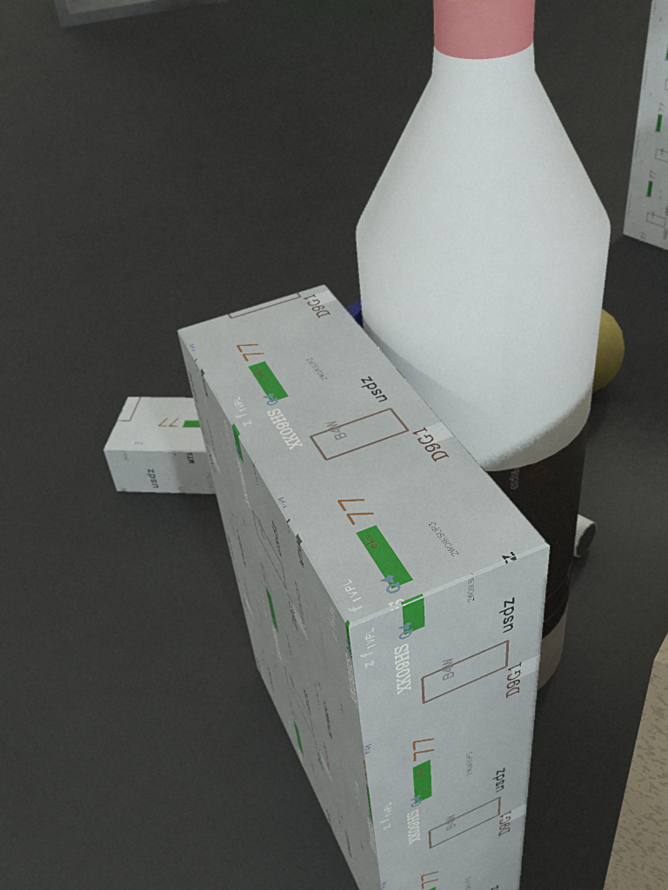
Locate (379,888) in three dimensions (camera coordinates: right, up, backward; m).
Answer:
(0.016, -0.158, -0.337)

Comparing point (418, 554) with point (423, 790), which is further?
point (423, 790)

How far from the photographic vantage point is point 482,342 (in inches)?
12.31

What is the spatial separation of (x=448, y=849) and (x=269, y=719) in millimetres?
142

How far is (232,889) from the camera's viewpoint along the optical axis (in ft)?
1.30

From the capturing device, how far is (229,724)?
1.503 ft

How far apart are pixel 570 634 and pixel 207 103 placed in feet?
2.63

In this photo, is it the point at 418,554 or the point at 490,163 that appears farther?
the point at 490,163

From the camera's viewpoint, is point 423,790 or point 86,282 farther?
point 86,282

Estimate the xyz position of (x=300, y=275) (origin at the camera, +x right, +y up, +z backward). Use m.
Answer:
(-0.027, 0.137, -0.766)

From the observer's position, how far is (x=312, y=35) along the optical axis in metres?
1.21

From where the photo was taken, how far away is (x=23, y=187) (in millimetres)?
941

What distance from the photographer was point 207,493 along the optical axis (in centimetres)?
58.1

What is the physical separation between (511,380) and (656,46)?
18.16 inches

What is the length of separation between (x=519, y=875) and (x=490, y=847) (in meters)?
0.04

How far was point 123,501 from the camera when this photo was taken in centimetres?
58.4

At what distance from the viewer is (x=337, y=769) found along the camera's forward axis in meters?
0.34

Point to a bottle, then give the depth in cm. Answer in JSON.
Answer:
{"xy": [494, 274], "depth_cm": 29.8}
